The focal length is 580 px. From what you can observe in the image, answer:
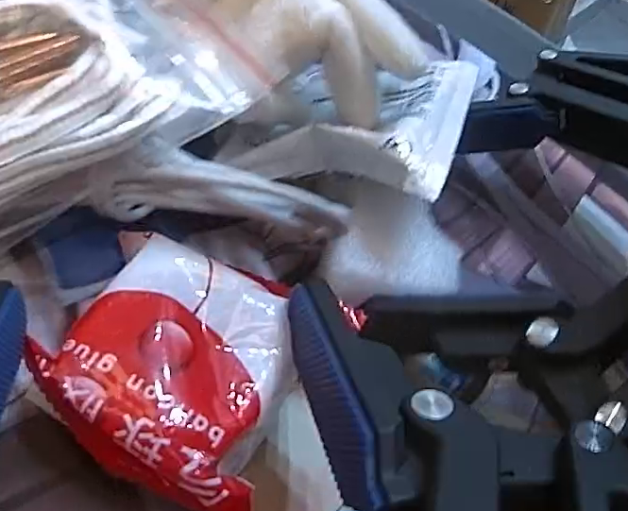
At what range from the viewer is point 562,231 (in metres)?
0.221

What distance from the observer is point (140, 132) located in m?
0.123

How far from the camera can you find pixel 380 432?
81mm

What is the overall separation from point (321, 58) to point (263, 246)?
56 millimetres

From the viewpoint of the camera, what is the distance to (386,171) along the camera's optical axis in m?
0.145

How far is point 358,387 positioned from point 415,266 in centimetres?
7.4

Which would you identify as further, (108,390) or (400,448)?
(108,390)

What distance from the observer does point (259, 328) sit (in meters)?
0.127

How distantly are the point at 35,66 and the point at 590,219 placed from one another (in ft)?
0.723

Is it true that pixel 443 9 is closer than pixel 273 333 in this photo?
No

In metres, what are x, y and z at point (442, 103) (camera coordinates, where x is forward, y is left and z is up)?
(0.155, -0.037, 0.040)

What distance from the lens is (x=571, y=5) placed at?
4.194 feet

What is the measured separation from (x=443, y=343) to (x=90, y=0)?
12.0 cm

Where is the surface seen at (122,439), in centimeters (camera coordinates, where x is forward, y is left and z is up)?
(10.3, 3.4, -3.6)

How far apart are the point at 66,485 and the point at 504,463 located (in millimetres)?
92

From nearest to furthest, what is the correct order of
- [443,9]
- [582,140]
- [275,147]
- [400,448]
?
[400,448] < [275,147] < [582,140] < [443,9]

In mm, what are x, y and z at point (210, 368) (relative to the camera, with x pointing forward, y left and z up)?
(115, 20, -23)

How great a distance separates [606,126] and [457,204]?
0.064 metres

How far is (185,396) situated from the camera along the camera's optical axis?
0.359ft

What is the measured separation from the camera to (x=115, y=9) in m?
0.124

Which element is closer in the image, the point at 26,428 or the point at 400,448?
the point at 400,448

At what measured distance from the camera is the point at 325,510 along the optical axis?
132 mm

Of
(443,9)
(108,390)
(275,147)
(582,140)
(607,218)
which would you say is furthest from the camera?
(443,9)
